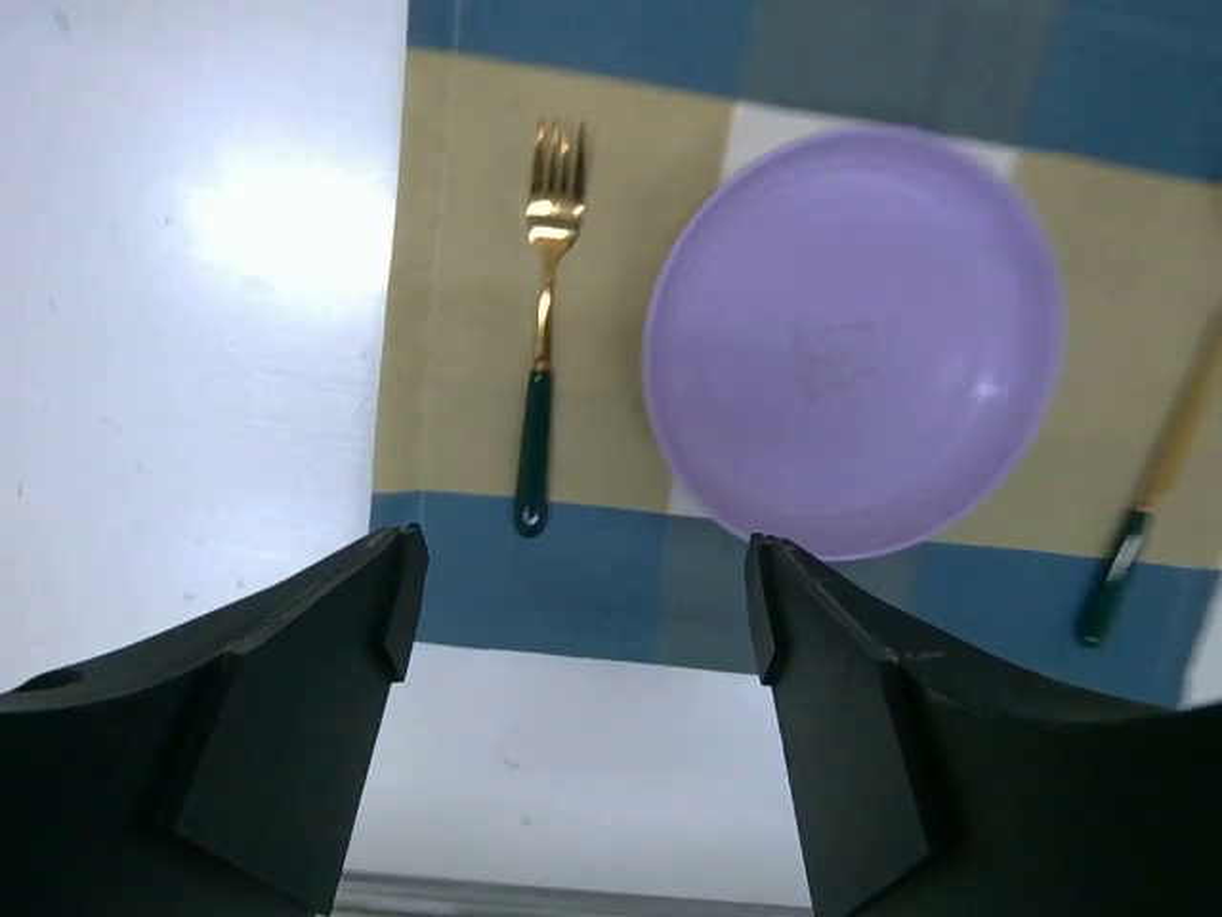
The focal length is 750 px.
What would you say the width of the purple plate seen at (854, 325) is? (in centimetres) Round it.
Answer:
20 cm
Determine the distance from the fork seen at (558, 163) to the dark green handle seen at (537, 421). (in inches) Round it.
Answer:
5 in
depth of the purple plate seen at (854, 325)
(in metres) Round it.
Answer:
0.36 m
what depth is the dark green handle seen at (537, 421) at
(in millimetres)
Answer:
358 mm
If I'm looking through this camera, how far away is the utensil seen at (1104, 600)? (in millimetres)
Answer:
411 mm
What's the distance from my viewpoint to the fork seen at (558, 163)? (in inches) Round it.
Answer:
13 in
